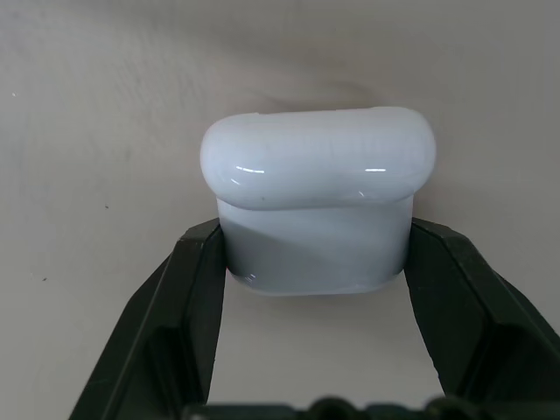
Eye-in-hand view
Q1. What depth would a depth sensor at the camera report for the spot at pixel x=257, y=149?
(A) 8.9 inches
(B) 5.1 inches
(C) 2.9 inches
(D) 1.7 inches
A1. (C) 2.9 inches

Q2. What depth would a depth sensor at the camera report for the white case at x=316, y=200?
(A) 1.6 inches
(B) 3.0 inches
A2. (B) 3.0 inches

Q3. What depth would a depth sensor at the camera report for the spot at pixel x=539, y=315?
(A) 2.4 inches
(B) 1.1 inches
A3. (A) 2.4 inches

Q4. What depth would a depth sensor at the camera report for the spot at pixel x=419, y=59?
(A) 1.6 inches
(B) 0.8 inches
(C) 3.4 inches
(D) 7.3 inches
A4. (C) 3.4 inches

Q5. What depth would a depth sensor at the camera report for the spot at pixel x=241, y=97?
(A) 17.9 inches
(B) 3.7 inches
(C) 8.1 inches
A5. (B) 3.7 inches

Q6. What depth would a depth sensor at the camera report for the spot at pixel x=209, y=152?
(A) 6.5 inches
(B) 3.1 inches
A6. (B) 3.1 inches

